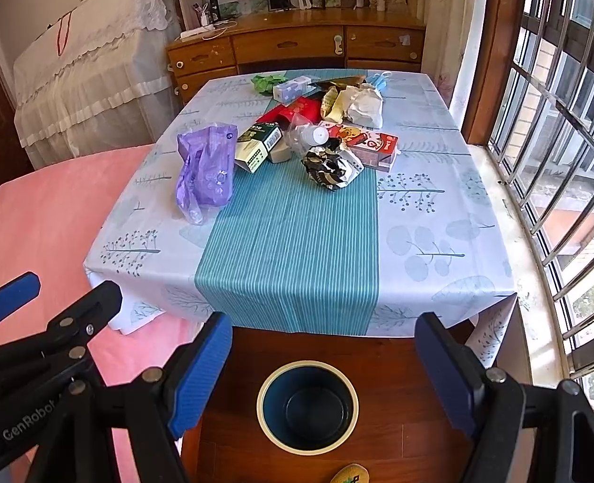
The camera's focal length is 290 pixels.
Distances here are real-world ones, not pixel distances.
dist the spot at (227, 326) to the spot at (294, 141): 23.4 cm
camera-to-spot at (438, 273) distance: 22.6 cm
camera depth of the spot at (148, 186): 33.9 cm
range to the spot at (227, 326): 11.1 cm
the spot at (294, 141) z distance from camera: 29.6 cm
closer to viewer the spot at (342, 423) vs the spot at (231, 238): the spot at (231, 238)
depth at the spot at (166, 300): 29.0 cm
